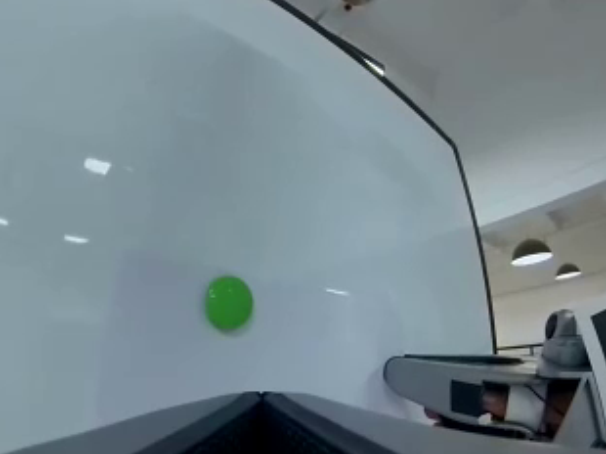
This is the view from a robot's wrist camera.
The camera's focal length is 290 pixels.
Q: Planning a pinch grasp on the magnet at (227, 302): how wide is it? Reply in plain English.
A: It measures about 3.0 centimeters.
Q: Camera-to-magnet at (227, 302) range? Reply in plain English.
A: It's roughly 16.5 centimeters from the lens.
